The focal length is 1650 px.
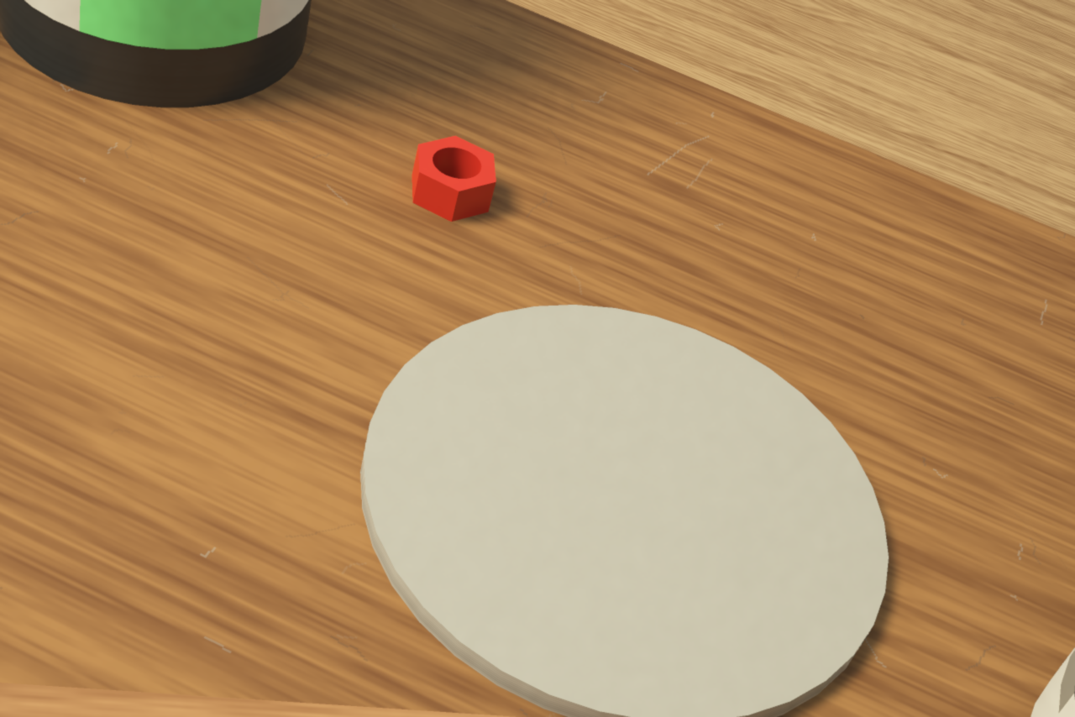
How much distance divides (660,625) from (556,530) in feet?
0.081

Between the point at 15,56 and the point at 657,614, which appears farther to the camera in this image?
the point at 15,56

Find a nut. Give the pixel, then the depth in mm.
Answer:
(453, 178), 338 mm

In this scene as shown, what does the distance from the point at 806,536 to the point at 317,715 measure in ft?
0.311

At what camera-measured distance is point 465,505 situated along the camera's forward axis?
28.2 centimetres

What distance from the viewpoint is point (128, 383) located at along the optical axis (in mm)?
291

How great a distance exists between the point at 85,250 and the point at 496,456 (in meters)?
0.089

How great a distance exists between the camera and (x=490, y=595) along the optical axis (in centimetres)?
27.0

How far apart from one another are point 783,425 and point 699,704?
0.069 m

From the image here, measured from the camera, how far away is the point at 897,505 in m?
0.311

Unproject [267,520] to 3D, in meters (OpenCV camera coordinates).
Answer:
(-0.045, 0.027, 0.276)

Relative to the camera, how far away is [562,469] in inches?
11.53

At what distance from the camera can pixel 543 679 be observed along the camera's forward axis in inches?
10.24

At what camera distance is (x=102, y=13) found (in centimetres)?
33.1

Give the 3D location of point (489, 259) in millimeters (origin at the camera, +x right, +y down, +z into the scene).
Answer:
(-10, -20, 336)

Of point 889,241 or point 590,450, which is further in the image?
point 889,241

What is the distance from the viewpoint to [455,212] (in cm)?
34.0

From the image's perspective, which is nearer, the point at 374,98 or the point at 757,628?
the point at 757,628
